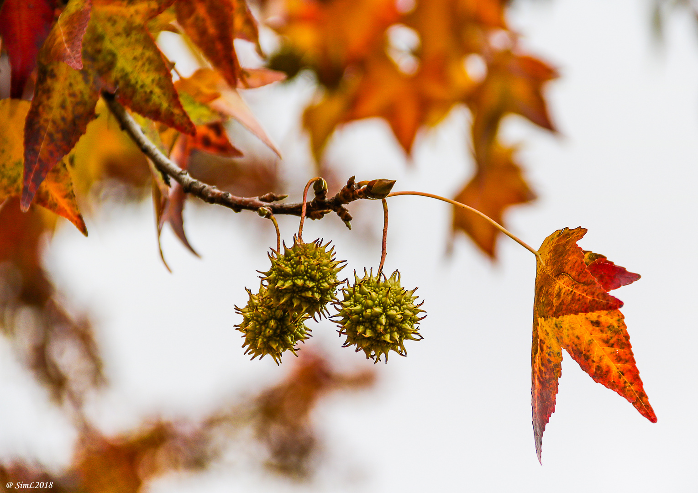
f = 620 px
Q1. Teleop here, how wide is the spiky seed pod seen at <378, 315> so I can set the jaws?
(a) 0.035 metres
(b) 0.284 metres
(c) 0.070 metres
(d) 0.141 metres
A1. a

